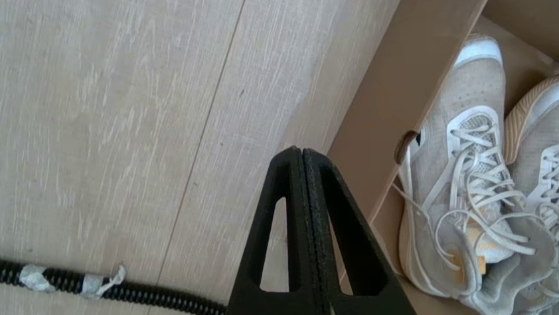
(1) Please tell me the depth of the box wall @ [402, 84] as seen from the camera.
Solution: Depth: 37.9 cm.
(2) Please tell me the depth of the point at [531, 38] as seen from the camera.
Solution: Depth: 46.7 cm.
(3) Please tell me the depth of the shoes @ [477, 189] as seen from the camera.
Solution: Depth: 42.7 cm.
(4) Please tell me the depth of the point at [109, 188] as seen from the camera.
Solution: Depth: 43.0 cm.
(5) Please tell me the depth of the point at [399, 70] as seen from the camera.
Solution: Depth: 38.9 cm.
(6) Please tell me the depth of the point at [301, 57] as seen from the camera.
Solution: Depth: 43.4 cm.
